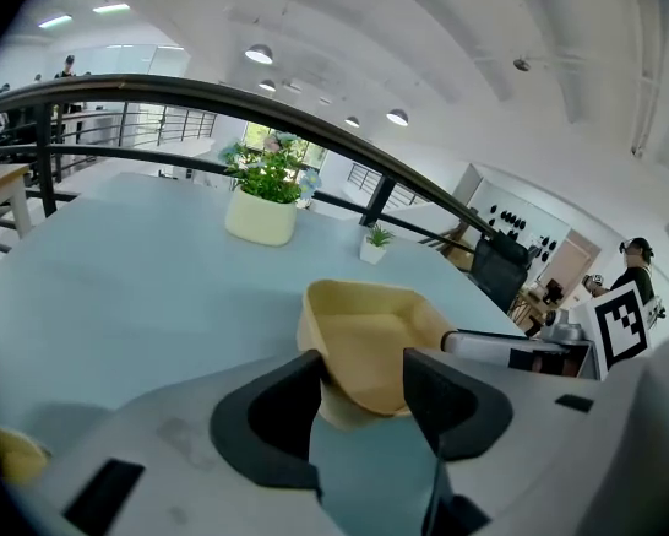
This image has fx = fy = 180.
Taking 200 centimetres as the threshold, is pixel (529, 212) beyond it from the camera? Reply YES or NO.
YES
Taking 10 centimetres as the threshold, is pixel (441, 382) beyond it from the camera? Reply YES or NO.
NO
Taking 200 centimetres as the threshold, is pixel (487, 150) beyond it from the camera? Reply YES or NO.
YES
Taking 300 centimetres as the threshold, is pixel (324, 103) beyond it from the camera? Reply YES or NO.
YES
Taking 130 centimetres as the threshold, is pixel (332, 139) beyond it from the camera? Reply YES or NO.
NO
